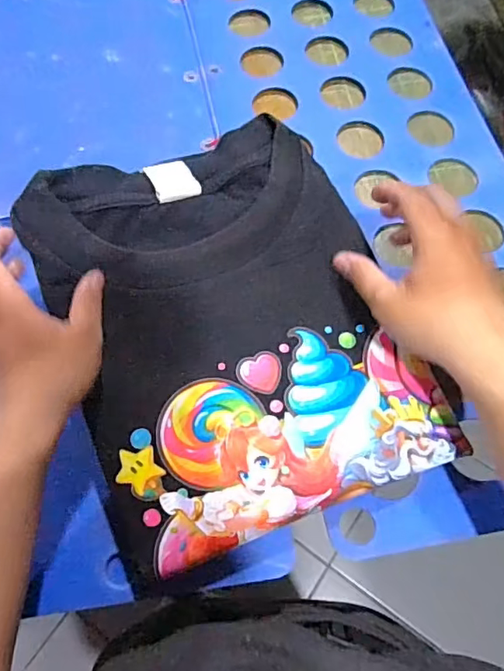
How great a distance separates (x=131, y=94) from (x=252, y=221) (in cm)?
21.1

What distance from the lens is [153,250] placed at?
351 mm

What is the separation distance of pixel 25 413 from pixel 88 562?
0.387ft

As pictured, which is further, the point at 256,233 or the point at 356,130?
the point at 356,130

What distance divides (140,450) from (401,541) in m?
0.18

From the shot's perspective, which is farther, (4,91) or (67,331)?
(4,91)

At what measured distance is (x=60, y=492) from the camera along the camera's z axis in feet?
1.09

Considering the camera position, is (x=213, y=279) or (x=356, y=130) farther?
(x=356, y=130)

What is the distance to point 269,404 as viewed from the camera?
0.33 metres

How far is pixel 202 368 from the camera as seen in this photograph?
334 millimetres

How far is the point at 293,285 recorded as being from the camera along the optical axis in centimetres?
36.1

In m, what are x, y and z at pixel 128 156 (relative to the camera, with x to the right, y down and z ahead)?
(-0.106, -0.152, 0.443)

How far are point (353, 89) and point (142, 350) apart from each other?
12.63 inches

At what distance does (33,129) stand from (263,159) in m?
0.22

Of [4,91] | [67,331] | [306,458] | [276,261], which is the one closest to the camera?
[67,331]

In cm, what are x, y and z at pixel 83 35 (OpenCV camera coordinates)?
(-16.4, -29.2, 50.2)

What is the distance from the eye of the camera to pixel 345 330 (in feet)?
1.17

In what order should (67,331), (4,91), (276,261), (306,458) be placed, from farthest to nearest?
(4,91) > (276,261) > (306,458) > (67,331)

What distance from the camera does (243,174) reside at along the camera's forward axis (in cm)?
37.7

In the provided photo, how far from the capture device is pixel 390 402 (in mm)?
343

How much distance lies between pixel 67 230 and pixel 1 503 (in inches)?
6.77

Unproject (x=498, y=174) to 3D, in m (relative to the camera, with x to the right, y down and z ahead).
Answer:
(0.200, -0.132, 0.458)

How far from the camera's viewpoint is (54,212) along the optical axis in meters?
0.33
